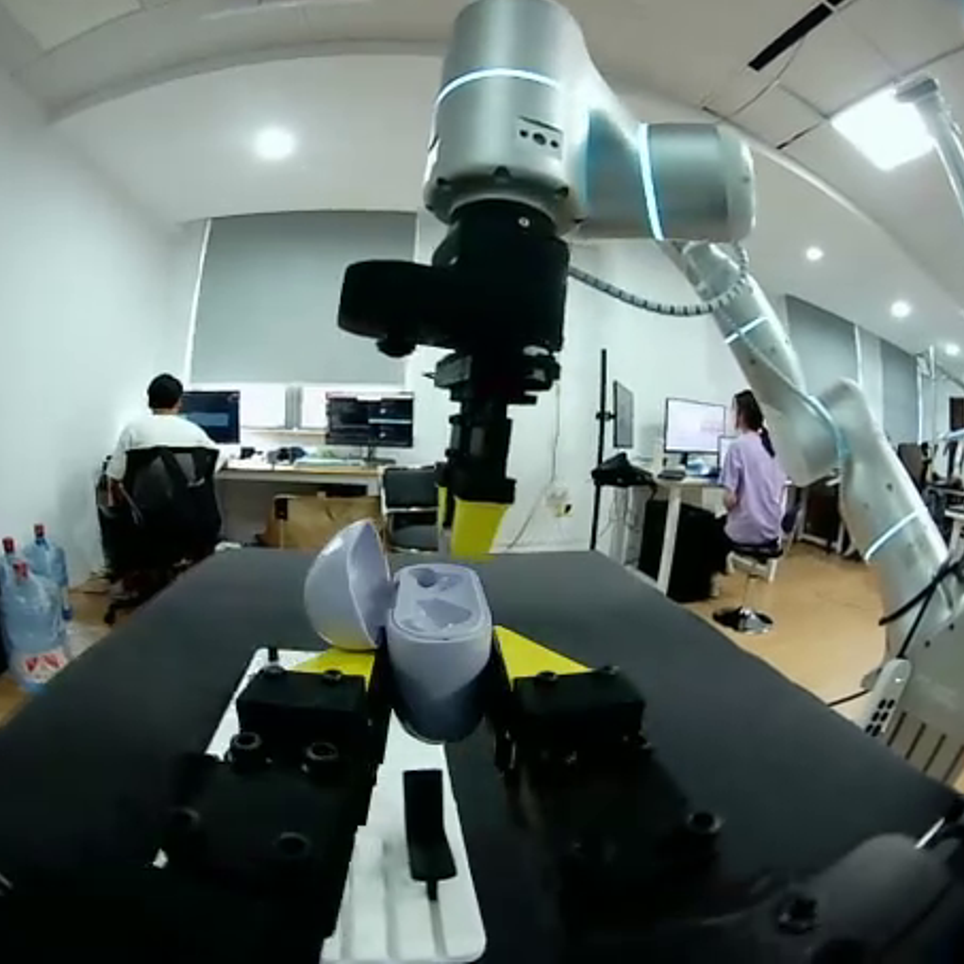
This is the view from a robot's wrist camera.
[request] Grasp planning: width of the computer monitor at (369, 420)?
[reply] The physical width of the computer monitor at (369, 420) comes out to 0.325 m.
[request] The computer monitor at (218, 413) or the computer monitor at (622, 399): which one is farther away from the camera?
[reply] Checking the computer monitor at (218, 413) against the computer monitor at (622, 399), the farther from the camera turns out to be the computer monitor at (218, 413).
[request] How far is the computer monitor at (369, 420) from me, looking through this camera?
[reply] In camera coordinates, the computer monitor at (369, 420) has a depth of 2.813 m.
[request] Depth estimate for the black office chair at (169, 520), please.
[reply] The distance from the camera to the black office chair at (169, 520) comes out to 1.568 m.
